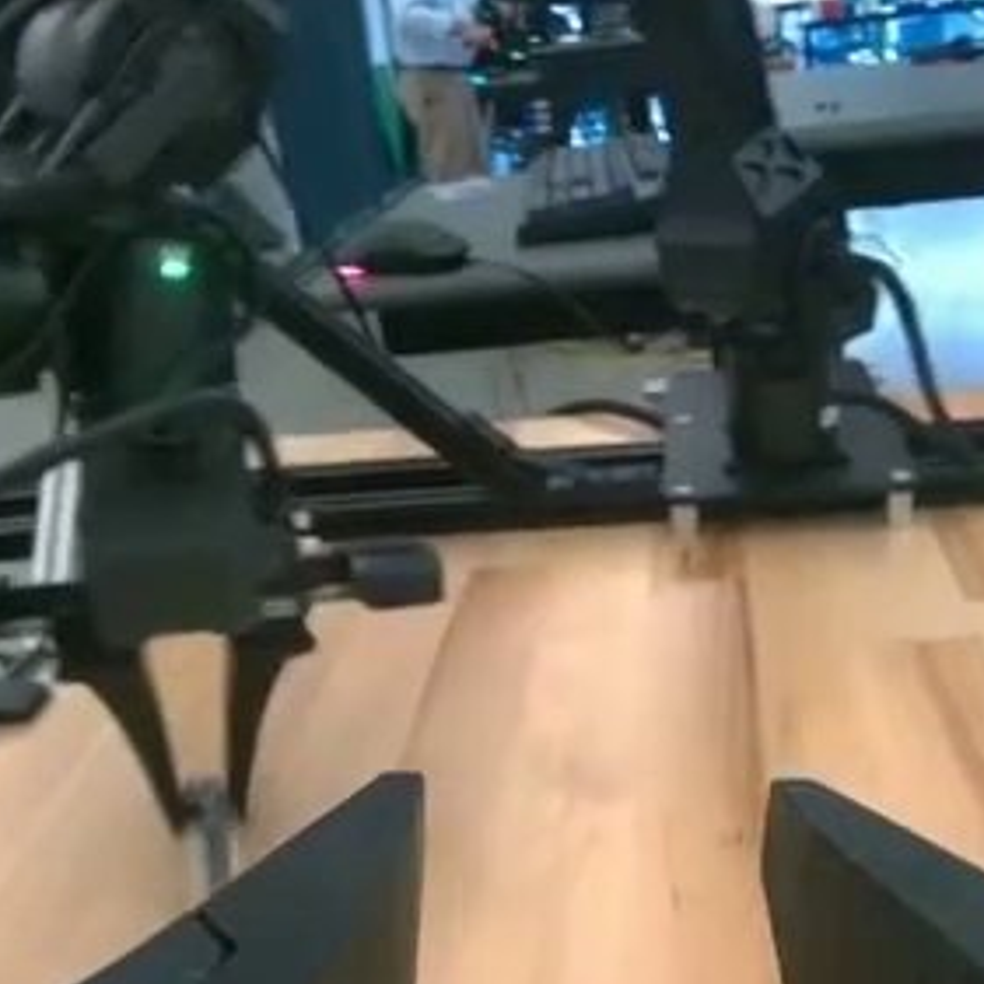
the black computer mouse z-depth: 935 millimeters
